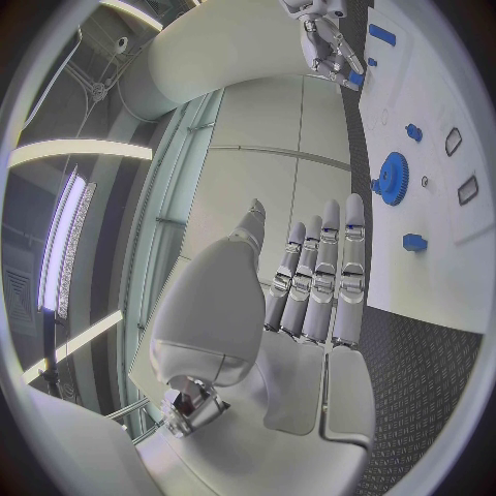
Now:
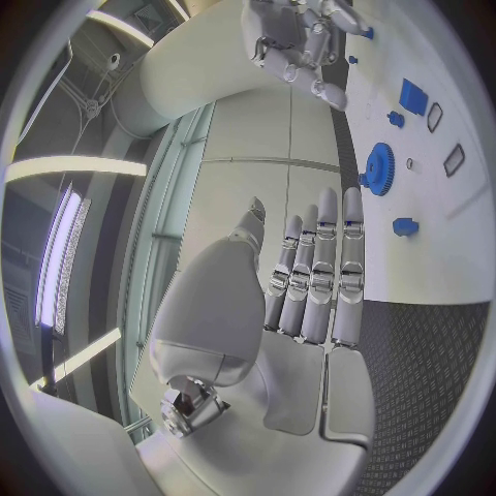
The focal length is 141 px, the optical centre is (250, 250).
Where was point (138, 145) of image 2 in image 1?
[145, 128]
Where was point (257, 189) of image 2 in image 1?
[264, 180]
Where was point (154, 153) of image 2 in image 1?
[160, 137]
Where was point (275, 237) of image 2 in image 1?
[278, 232]
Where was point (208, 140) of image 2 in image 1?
[215, 126]
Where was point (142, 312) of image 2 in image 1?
[143, 295]
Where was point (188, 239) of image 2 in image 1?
[192, 224]
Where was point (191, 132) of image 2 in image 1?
[198, 118]
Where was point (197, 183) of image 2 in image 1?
[204, 170]
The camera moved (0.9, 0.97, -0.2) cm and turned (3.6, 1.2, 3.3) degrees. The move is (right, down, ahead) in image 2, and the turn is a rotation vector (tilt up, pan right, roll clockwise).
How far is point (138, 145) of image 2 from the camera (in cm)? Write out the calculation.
In image 1: (145, 128)
Lens distortion: too large to triangulate
Estimated depth ≈ 168.0 cm
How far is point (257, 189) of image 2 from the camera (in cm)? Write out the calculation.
In image 1: (264, 180)
Lens distortion: too large to triangulate
Estimated depth ≈ 109.7 cm
